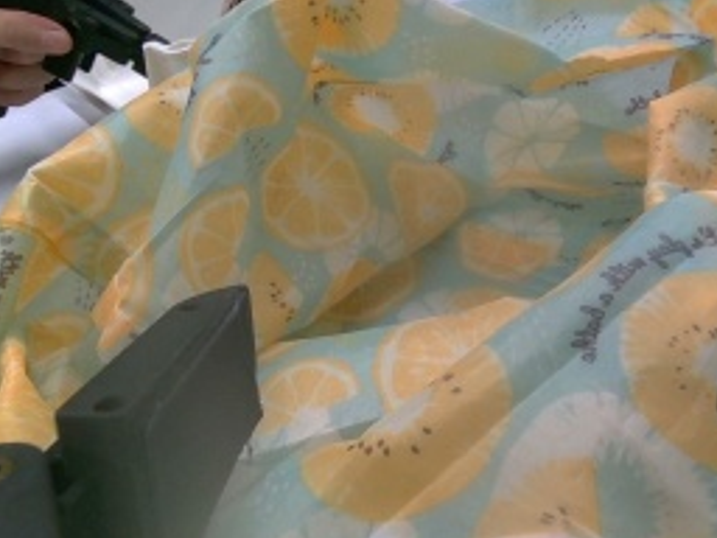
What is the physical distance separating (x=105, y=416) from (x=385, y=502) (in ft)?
0.23

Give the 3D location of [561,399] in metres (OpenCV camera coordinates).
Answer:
(0.042, 0.027, 0.122)

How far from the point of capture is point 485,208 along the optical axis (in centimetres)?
24.7

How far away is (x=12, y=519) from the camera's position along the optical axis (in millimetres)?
54

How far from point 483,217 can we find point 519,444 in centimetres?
14.5

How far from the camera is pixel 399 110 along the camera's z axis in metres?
0.22

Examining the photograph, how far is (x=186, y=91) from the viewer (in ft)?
0.70

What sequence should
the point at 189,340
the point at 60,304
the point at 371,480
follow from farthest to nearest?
the point at 60,304, the point at 371,480, the point at 189,340

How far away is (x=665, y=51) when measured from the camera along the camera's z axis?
0.633 ft

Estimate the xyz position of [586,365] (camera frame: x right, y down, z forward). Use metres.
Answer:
(0.049, 0.021, 0.124)

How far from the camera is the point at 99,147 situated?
203mm

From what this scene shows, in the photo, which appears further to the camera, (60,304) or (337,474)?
(60,304)

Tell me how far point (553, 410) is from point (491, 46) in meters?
0.14

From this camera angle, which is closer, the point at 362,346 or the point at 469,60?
the point at 362,346

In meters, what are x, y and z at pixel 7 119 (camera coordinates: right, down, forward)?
(-0.283, -0.122, 0.534)

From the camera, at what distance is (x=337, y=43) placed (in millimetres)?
207

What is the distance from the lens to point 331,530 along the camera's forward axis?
0.395 ft

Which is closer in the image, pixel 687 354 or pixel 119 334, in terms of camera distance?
pixel 687 354

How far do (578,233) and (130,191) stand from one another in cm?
16.7

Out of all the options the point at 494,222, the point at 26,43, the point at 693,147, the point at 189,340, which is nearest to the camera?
the point at 189,340

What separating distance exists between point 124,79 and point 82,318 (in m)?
0.41

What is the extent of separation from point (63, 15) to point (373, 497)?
370mm

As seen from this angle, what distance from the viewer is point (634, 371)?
0.400ft
